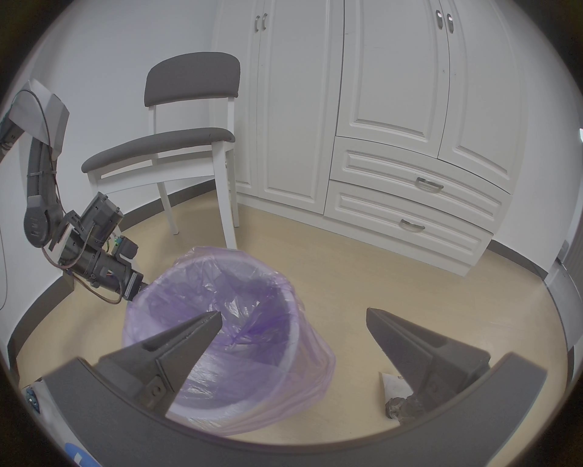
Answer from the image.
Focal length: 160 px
(1) Report the depth value at the spot at <206, 211>. Measure in centimeters.
Solution: 91.7
(2) Measure how far the spot at <386, 155> and the spot at <238, 282> are from each other. Measure in centimeters.
Solution: 63.0
(3) So how far away from us is the spot at <219, 278> in this picture (centimeters)?
Solution: 24.9
(4) Less than 10cm between the lens and the spot at <238, 282>?
Solution: nope
